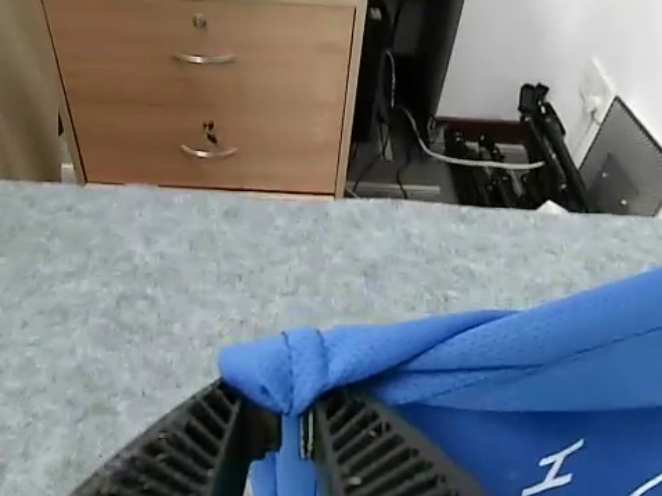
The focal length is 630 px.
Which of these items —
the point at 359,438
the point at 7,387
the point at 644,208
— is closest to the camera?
the point at 359,438

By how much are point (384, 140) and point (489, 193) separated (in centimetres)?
31.4

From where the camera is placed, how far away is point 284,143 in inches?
47.22

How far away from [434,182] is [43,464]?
48.11 inches

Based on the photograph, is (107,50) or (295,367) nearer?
(295,367)

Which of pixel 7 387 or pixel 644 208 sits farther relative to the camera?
pixel 644 208

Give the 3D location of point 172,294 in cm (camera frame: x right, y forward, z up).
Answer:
(-9.6, 37.7, -2.8)

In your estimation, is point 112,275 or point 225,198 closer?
point 112,275

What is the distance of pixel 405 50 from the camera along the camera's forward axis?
146.0 centimetres

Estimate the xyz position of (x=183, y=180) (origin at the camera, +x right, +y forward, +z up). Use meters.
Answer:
(-0.297, 1.263, 0.135)

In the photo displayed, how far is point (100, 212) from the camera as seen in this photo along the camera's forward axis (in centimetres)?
43.2

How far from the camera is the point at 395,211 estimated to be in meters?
0.444

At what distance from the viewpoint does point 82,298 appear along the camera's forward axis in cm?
37.3

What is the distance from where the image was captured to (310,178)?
1248mm

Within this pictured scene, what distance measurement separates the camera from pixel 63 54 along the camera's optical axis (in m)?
1.092

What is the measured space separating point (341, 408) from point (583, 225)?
368mm

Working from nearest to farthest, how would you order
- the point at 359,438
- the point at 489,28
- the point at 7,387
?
the point at 359,438
the point at 7,387
the point at 489,28

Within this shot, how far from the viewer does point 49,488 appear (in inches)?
11.22

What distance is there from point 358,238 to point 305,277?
0.050 m

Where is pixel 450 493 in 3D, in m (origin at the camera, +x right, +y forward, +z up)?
(0.017, 0.089, -0.035)

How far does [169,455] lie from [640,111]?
3.716ft

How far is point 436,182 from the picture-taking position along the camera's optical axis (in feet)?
4.698

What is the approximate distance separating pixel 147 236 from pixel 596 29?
103.9 centimetres
